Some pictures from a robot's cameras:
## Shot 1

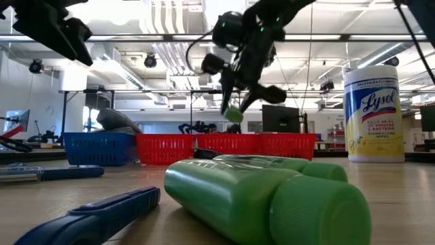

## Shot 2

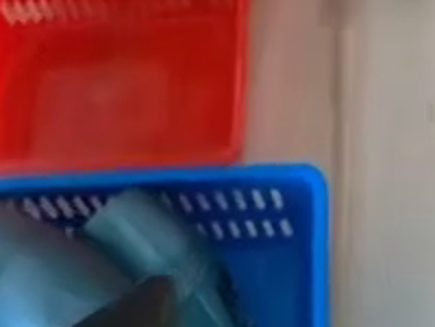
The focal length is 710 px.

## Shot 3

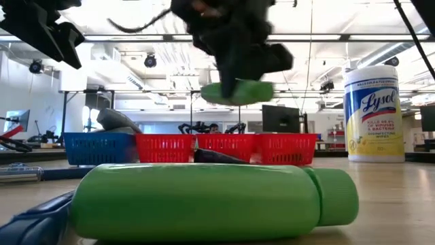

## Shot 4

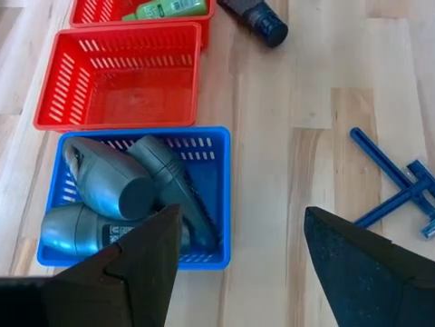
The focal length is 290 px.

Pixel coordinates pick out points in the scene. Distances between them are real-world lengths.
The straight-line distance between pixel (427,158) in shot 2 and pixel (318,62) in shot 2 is 0.076m.
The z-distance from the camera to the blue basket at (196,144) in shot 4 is 0.280m.
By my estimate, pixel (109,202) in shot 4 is 0.198m from the camera.
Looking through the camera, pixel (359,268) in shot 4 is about 0.072m away.
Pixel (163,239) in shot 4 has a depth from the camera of 0.081m.
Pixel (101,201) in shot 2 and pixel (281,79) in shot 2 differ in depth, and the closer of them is pixel (101,201) in shot 2.
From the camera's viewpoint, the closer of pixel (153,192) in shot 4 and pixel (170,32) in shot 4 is pixel (153,192) in shot 4.
